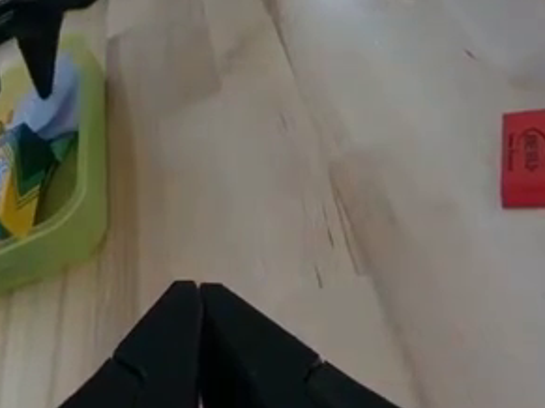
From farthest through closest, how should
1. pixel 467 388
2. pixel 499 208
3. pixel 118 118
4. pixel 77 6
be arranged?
pixel 118 118, pixel 77 6, pixel 499 208, pixel 467 388

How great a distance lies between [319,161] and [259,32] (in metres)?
0.148

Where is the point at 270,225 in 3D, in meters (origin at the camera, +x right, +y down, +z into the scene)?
(-0.002, 0.011, 0.311)

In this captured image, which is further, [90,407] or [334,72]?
[334,72]

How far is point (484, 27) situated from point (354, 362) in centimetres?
20.5

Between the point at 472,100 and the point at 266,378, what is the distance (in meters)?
0.277

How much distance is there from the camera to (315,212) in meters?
0.307

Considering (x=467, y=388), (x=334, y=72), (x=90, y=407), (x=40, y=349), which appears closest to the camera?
(x=90, y=407)

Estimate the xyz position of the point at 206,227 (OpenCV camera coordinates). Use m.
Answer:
(-0.036, 0.013, 0.325)

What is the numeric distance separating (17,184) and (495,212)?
0.263 meters

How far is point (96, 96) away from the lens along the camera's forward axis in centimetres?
41.4

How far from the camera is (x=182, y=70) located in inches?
17.40

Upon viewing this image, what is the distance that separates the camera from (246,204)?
12.88 inches

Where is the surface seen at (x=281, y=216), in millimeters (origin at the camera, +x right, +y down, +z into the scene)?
(3, 6, 313)

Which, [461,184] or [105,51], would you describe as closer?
[461,184]

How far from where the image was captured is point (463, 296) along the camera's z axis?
25.3 cm

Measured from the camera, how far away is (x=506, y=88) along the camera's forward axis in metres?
0.317

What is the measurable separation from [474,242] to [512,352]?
50 millimetres

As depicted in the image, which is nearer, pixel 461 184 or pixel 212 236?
pixel 461 184

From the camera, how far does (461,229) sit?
0.899 ft

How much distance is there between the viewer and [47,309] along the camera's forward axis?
1.068 ft

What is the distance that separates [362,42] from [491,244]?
16.9 centimetres

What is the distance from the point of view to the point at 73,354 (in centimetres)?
29.7
